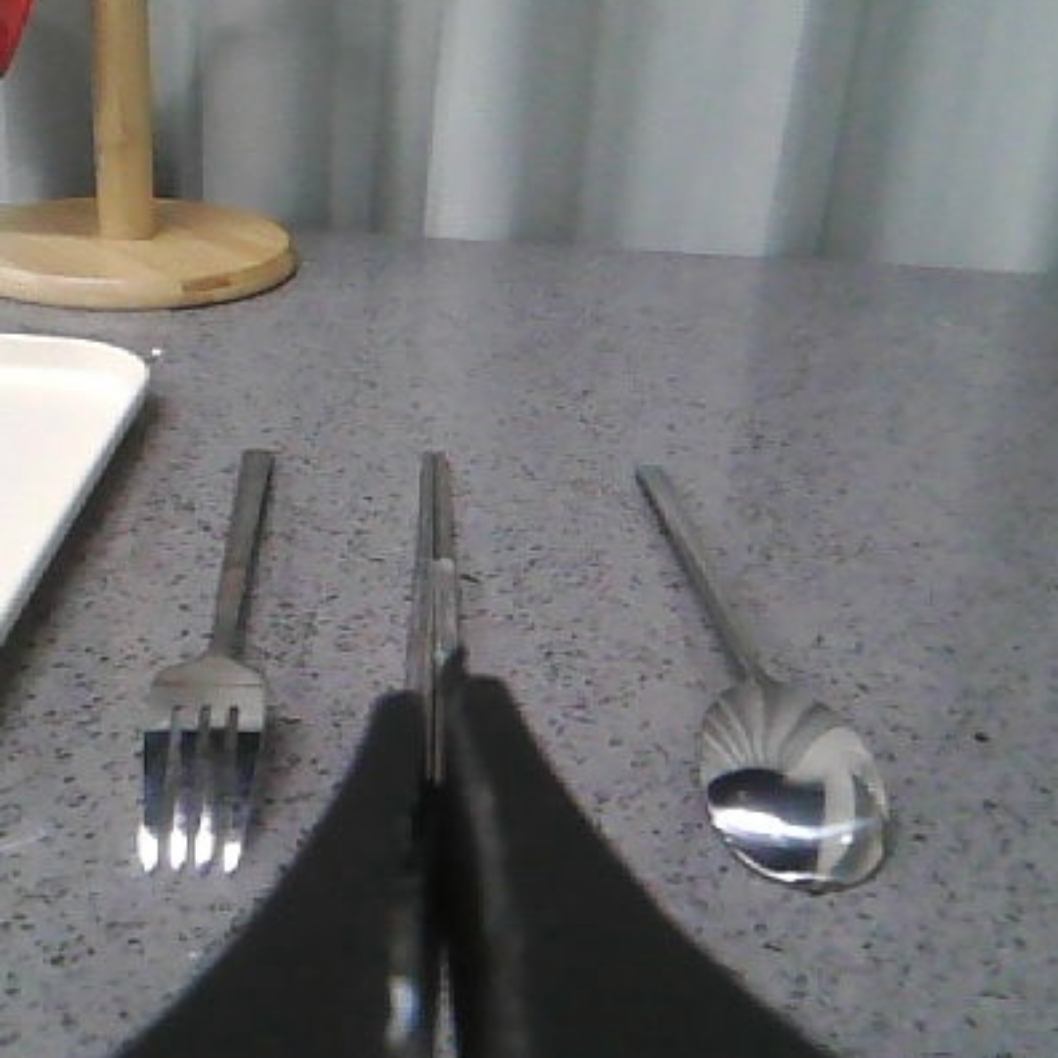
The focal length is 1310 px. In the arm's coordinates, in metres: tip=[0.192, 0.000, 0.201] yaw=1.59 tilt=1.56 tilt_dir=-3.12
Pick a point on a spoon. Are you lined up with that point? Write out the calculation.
Spoon: pixel (797, 802)
Going straight down, the gripper lands: below the picture
Gap right in the picture ≈ 0.070 m
Gap up in the picture ≈ 0.117 m
Picture right, in the arm's axes = (cos(yaw), sin(yaw)) = (cos(1.59), sin(1.59)) = (-0.019, 1.000)
Picture up, in the arm's axes = (-sin(yaw), cos(yaw)) = (-1.000, -0.019)
Move = gap right × picture right + gap up × picture up = 0.070 × (-0.019, 1.000) + 0.117 × (-1.000, -0.019) = (-0.118, 0.068) m
Goal = tip + move = (0.192, 0.000) + (-0.118, 0.068) = (0.074, 0.068) m
Length of the move = √((-0.118)² + 0.068²) = 0.136 m
Lined up (within 0.02 m)? 0.136 ≥ 0.02, so no
